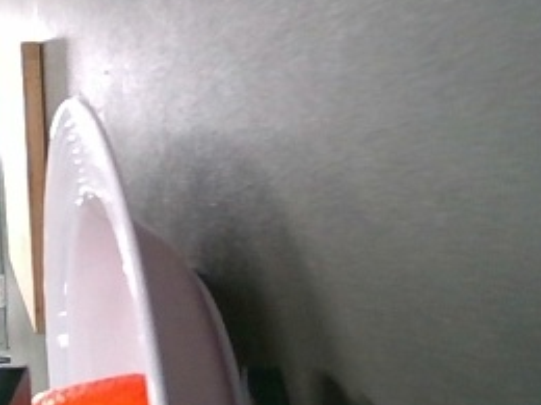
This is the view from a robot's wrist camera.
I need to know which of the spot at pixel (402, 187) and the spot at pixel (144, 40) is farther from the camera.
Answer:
The spot at pixel (144, 40).
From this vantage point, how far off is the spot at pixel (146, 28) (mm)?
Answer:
291 mm.
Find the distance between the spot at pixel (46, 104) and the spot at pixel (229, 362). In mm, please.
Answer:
452 mm.
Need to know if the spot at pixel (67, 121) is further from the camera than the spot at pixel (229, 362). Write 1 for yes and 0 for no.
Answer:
1
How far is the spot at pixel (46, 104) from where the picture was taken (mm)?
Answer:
591 mm.
